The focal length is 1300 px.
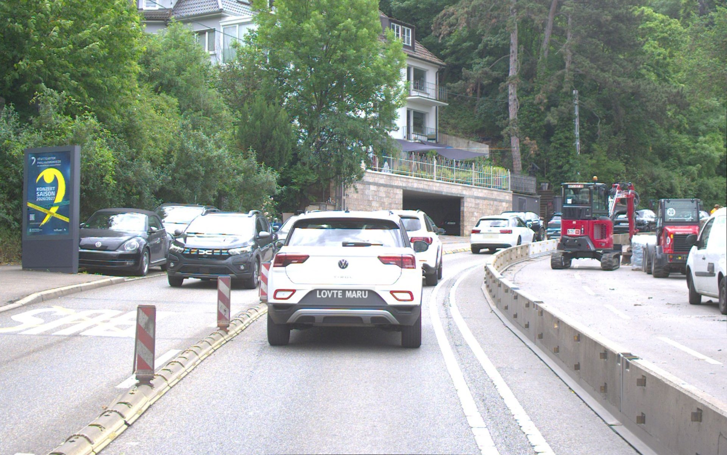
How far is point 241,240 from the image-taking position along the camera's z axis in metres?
26.0

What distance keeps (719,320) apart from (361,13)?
38.9 m

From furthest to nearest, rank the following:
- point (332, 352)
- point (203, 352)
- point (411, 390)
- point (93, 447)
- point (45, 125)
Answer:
point (45, 125), point (332, 352), point (203, 352), point (411, 390), point (93, 447)

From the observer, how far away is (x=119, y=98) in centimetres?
3419

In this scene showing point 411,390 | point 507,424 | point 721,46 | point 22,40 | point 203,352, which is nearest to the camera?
point 507,424

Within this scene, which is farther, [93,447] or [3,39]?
[3,39]

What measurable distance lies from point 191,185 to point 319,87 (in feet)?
52.2

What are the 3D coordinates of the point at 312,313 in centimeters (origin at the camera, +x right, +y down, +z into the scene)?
(-52, 95, 1375)

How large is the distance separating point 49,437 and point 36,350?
204 inches

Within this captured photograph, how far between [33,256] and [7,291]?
10.2 meters

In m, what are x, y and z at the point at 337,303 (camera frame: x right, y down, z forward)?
(-0.25, 0.85, 13.76)

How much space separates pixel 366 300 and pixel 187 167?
1140 inches

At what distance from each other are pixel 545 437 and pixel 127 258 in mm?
20285

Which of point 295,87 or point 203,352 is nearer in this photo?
point 203,352

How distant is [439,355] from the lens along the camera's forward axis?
47.0 ft

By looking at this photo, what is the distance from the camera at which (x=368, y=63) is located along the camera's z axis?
5843 cm

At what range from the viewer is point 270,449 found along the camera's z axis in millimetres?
8513

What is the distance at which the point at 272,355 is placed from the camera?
45.8 ft

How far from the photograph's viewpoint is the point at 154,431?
9177 mm

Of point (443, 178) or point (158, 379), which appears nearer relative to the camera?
point (158, 379)

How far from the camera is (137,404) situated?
9725 millimetres

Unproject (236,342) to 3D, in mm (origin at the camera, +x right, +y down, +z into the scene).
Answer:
(-1448, 1378, 15039)

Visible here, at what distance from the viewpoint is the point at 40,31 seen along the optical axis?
106 feet
